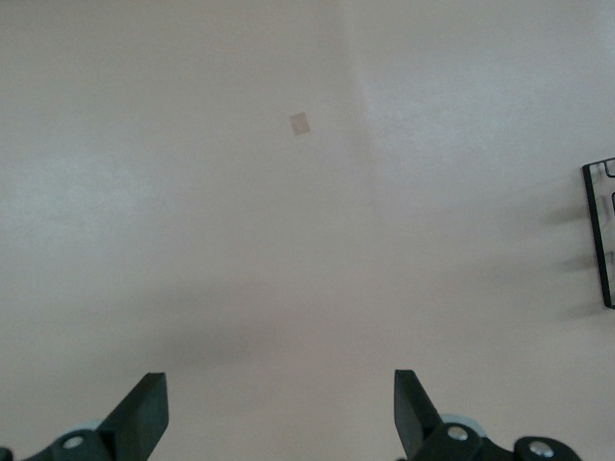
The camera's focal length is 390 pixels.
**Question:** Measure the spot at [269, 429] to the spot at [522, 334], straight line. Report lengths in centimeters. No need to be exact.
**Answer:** 42

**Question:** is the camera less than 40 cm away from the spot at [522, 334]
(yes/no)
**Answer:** no

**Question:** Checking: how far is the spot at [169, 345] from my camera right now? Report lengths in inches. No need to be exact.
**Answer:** 23

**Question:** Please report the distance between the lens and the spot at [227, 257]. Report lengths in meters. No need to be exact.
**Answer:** 0.58

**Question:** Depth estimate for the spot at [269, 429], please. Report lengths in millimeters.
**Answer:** 606

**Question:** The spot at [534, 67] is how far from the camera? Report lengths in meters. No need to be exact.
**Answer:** 0.56

